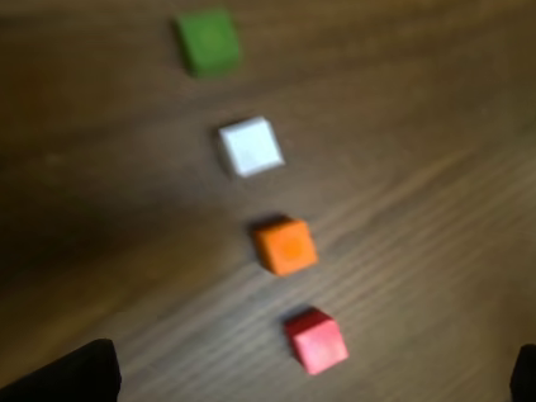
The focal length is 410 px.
You're looking through the wrist camera. How would you move to aim straight at the green cube near x=208, y=43 (millimetres)? Answer in a sentence. In the wrist camera view, aligning the jaws with the green cube near x=208, y=43 takes a move of 64 millimeters to the left and 59 millimeters up.
Along the approach direction, how far is the green cube near x=208, y=43 past the fingertips (millimetres)? Answer in a sentence. The along-axis distance from the fingertips to the green cube near x=208, y=43 works out to 159 millimeters.
